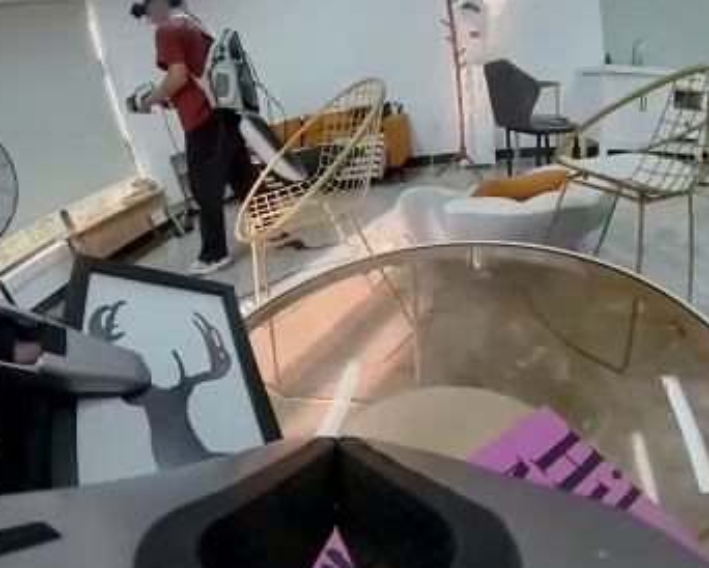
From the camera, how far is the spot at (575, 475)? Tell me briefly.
14 cm, roughly.
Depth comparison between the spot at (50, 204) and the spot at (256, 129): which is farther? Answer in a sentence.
The spot at (50, 204) is the more distant one.
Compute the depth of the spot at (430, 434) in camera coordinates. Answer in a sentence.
It's about 49 cm away.
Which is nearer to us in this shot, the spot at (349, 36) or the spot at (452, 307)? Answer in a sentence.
I'd say the spot at (452, 307).
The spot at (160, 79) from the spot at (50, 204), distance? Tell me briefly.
Looks like 171 cm.
